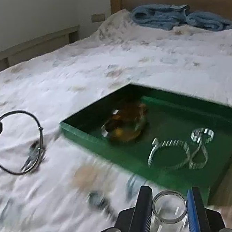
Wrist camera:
[INFO] point x=74, y=114 depth from viewpoint (centimeters): 42.7
[INFO] excess range of point x=80, y=6 relative to point x=29, y=8 (centimeters): 50.6
[INFO] point x=70, y=202 depth (centimeters): 27.4
[INFO] point x=73, y=60 depth beyond point x=33, y=83 (centimeters): 21.8
[INFO] sensor-to-point x=192, y=111 distance (centimeters): 42.7
[INFO] estimated 3D distance, point x=29, y=8 to point x=33, y=83 (centimeters): 124.0
